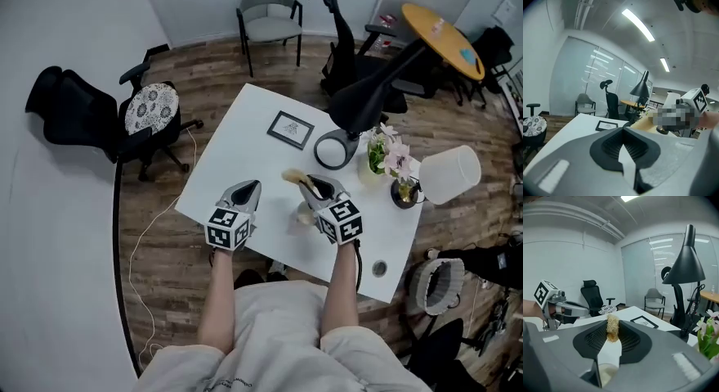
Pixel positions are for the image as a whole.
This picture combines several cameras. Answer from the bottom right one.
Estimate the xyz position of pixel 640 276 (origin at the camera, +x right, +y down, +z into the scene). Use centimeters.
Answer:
(64.4, -53.6, 177.0)

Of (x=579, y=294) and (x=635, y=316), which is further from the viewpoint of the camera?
(x=579, y=294)

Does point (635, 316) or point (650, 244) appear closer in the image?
point (635, 316)

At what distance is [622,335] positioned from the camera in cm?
8.8

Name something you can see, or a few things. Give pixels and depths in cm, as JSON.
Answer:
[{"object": "scrubber", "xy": [612, 328], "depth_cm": 9.6}]

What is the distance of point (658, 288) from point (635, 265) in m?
1.008

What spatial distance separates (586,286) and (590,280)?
0.294 m

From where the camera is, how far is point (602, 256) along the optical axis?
1.550 meters

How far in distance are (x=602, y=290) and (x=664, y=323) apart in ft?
5.186

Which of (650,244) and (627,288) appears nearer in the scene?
(650,244)

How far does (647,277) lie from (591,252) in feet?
5.797

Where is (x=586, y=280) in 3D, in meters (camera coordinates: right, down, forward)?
(-0.754, -0.292, 1.130)

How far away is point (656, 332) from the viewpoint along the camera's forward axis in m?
0.059

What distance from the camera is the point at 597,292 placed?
4.447ft

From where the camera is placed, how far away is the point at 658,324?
12.32 inches

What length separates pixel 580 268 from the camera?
42.28 inches

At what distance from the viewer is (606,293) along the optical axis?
69.08 inches

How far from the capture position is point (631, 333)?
0.068m
